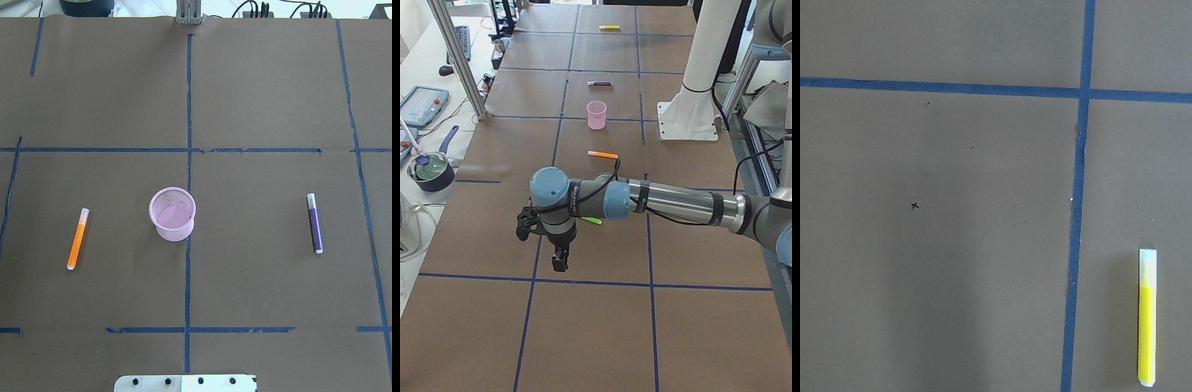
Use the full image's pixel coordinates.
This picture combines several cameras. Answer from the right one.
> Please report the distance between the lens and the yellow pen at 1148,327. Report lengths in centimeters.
That's 38.2 centimeters.
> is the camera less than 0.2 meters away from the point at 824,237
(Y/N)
N.
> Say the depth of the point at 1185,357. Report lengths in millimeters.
Maybe 385 millimeters.
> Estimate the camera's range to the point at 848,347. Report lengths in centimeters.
That's 39.0 centimeters.
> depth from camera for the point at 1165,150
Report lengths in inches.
About 15.2 inches from the camera.
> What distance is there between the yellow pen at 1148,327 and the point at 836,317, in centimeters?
Around 31.9 centimeters, point to point.
